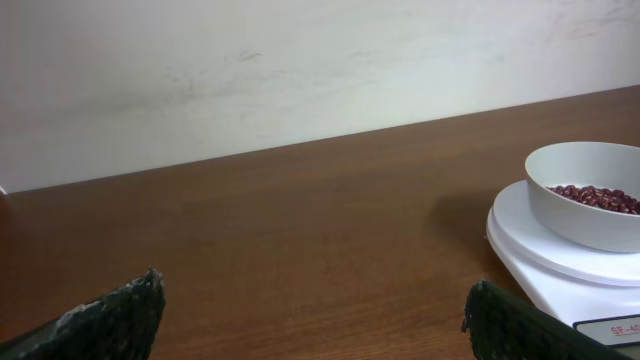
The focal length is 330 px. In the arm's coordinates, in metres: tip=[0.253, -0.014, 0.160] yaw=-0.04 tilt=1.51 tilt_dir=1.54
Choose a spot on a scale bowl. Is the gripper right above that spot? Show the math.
Scale bowl: at (581, 164)
Where the gripper would land: below the picture
Error right in the picture ≈ 0.243 m
Error up in the picture ≈ 0.218 m
Picture right, in the arm's axes = (cos(yaw), sin(yaw)) = (cos(-0.04), sin(-0.04)) = (0.999, -0.040)
Picture up, in the arm's axes = (-sin(yaw), cos(yaw)) = (0.040, 0.999)
Move = error right · picture right + error up · picture up = 0.243 · (0.999, -0.040) + 0.218 · (0.040, 0.999) = (0.251, 0.208) m
New position = tip + move = (0.253, -0.014) + (0.251, 0.208) = (0.504, 0.194) m
Distance to move = √(0.251² + 0.208²) = 0.326 m
Lined up (within 0.02 m)? 0.326 ≥ 0.02, so no
